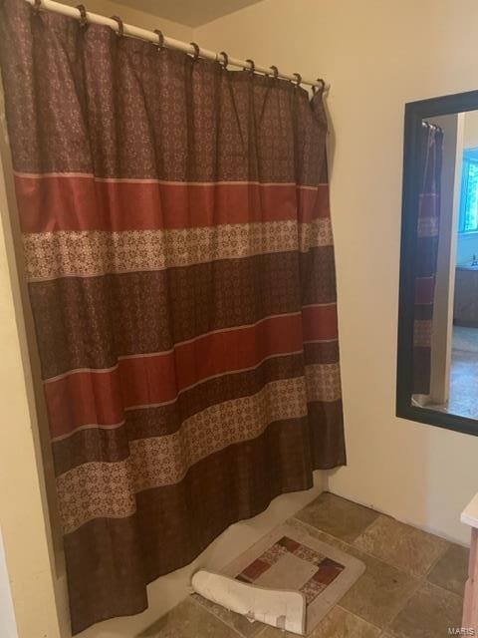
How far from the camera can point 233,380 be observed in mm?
1747

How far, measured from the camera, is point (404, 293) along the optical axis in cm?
193

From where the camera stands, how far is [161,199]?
1.44 meters

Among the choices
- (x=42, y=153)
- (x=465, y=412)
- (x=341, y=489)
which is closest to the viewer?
(x=42, y=153)

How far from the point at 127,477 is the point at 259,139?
4.04 ft

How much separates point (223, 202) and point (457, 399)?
1.22 meters

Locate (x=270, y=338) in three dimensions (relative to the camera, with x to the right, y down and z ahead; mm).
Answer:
(125, 77, 1888)

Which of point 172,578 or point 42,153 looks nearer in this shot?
point 42,153

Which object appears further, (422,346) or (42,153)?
(422,346)

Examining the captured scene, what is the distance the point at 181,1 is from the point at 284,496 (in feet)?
7.32

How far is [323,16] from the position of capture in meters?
1.93

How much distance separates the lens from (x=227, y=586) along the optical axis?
5.61 ft

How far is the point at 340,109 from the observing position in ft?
6.49

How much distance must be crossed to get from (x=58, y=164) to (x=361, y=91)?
4.25ft

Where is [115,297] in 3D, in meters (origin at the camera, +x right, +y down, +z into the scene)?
(-0.36, -0.06, 1.36)

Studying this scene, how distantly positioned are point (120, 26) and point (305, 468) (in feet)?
5.65

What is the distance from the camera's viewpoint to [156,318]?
1.42 m

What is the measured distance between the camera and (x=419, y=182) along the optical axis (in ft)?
6.01

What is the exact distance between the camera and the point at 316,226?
2.03 meters

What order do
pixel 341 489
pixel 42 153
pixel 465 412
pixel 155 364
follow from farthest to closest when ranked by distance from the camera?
pixel 341 489, pixel 465 412, pixel 155 364, pixel 42 153

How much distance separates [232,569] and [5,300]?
4.66ft

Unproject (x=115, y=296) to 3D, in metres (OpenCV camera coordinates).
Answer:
(-0.35, -0.06, 1.36)

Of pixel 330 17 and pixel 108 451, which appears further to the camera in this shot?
pixel 330 17
